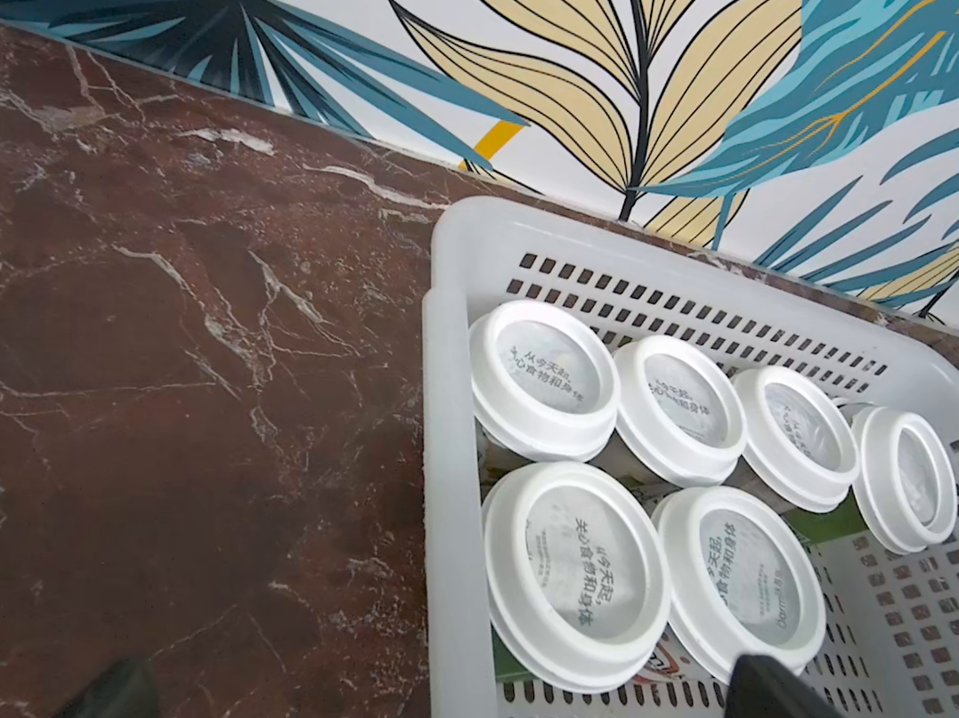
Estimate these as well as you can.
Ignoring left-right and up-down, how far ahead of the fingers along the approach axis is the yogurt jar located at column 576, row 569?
About 9.2 centimeters.
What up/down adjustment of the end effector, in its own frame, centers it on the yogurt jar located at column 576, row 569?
The gripper should go 7.4 centimeters down.
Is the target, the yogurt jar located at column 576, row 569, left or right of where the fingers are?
Right for the yogurt jar located at column 576, row 569.
